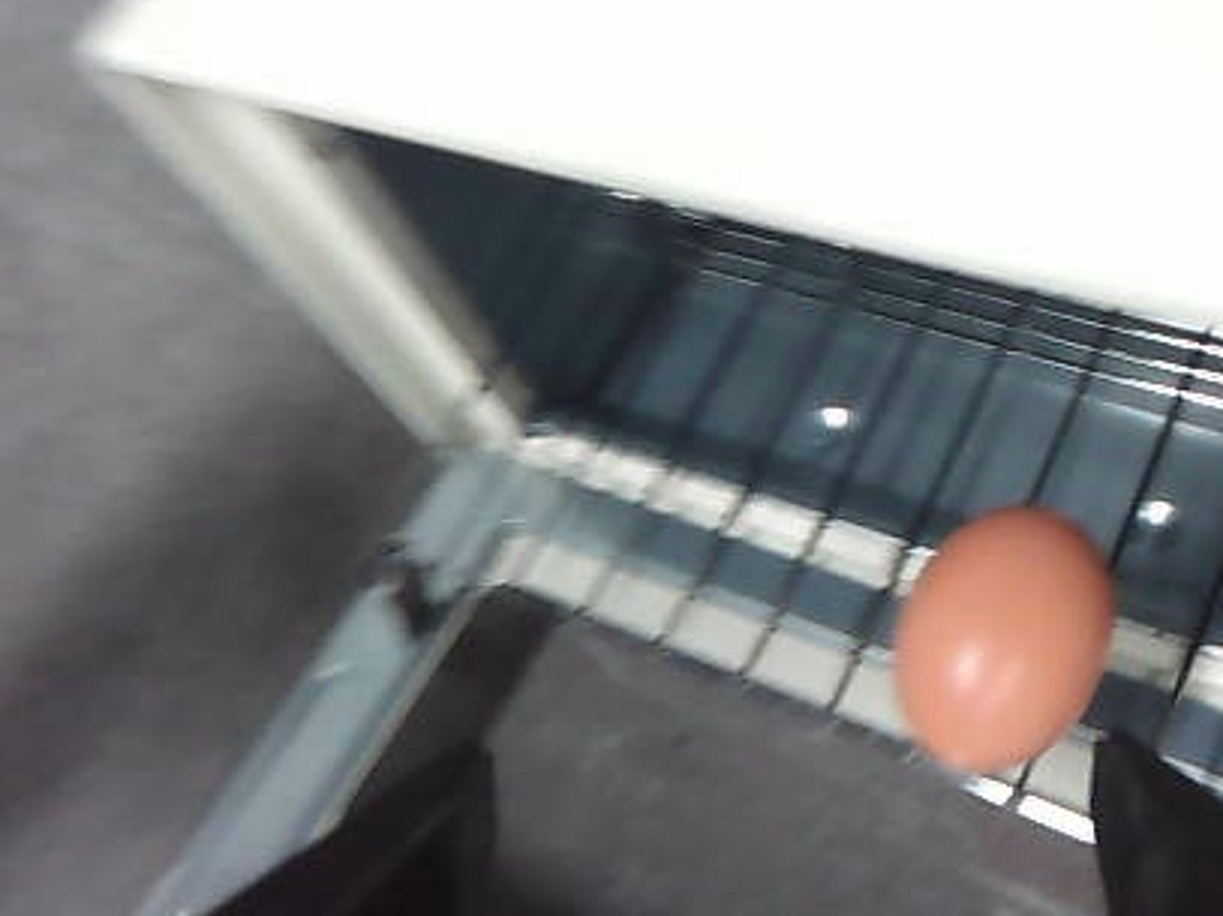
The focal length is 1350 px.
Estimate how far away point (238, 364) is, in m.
0.521
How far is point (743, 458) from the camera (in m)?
0.419
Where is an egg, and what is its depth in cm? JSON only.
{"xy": [1005, 635], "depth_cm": 28.2}
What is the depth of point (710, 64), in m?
0.236
